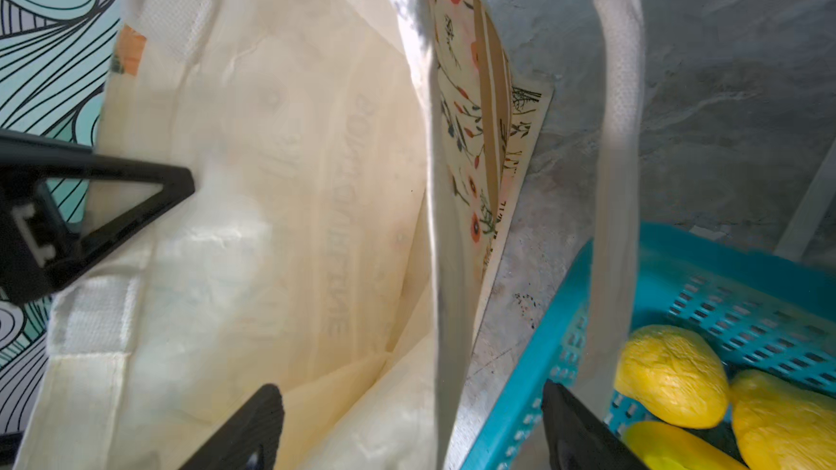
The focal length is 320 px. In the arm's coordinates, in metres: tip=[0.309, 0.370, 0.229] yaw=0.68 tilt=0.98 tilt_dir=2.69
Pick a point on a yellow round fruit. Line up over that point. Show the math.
Yellow round fruit: pixel (671, 372)
Going straight down, the gripper lands at: (514, 379)
Offset right in the picture: about 0.079 m
Offset up in the picture: about 0.003 m
Picture right, in the arm's axes = (cos(yaw), sin(yaw)) = (cos(0.68), sin(0.68)) = (0.778, 0.629)
Picture up, in the arm's axes = (-sin(yaw), cos(yaw)) = (-0.629, 0.778)
Move = offset right * picture right + offset up * picture up = 0.079 * (0.778, 0.629) + 0.003 * (-0.629, 0.778) = (0.060, 0.052) m
New position = tip + move = (0.309, 0.370) + (0.060, 0.052) = (0.369, 0.422) m
Distance to move = sqrt(0.060^2 + 0.052^2) = 0.079 m
Lined up before the move (within 0.02 m)? 0.079 >= 0.02, so no
